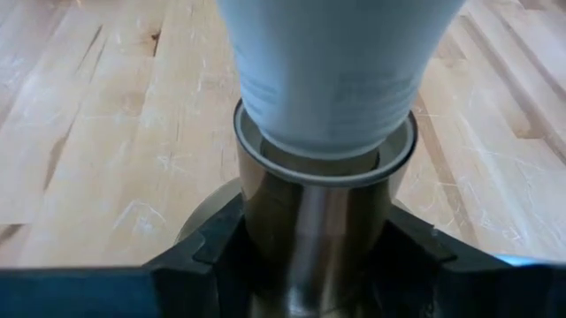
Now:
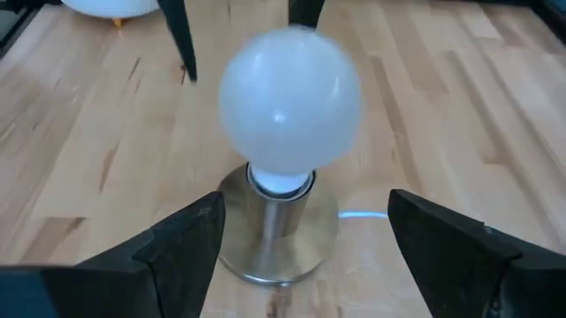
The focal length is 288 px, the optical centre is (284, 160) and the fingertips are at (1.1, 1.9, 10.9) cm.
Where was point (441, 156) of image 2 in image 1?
[468, 132]
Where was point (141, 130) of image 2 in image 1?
[101, 113]
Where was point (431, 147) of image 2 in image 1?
[455, 122]
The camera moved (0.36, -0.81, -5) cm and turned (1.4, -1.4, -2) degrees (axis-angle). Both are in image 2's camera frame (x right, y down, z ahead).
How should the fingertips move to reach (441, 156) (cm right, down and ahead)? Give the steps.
Match in image 1: (468, 132)
Lens distortion: small
With the camera's turn undone = (468, 132) rotated by (-1.4, 1.4, 2) degrees = (478, 145)
Disparity in x = 478 - 441 = 37 px
Pixels from centre = 478 - 284 = 194 px
Depth = (focal length * move right - pixels from centre * move ahead) / disparity = (288 * 0.36 - 194 * (-5)) / 37 = (103.68 - (-970)) / 37 = 1073.68 / 37 = 29.0 cm
Right of the camera = (x - centre x) * depth / focal length = (441 - 284) * 29.0 / 288 = 15.8 cm
Down from the camera = (y - centre y) * depth / focal length = (156 - 160) * 29.0 / 288 = -0.4 cm
From the fingertips = (right, down, depth) - fingertips = (15.8, -0.4, 29.0) - (1.1, 1.9, 10.9) = (14.7, -2.3, 18.1) cm
Would the fingertips close on that exact spot? no
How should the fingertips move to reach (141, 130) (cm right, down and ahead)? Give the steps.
Match in image 1: (101, 113)
Lens distortion: small
With the camera's turn undone = (101, 113) rotated by (-1.4, 1.4, 2) degrees = (113, 115)
Disparity in x = 113 - 141 = -28 px
Pixels from centre = 113 - 284 = -171 px
Depth = (focal length * move right - pixels from centre * move ahead) / disparity = (288 * 0.36 - (-171) * (-5)) / (-28) = (103.68 - 855) / (-28) = -751.32 / (-28) = 26.8 cm
Right of the camera = (x - centre x) * depth / focal length = (141 - 284) * 26.8 / 288 = -13.3 cm
Down from the camera = (y - centre y) * depth / focal length = (130 - 160) * 26.8 / 288 = -2.8 cm
From the fingertips = (right, down, depth) - fingertips = (-13.3, -2.8, 26.8) - (1.1, 1.9, 10.9) = (-14.4, -4.7, 15.9) cm
Would the fingertips close on that exact spot? no
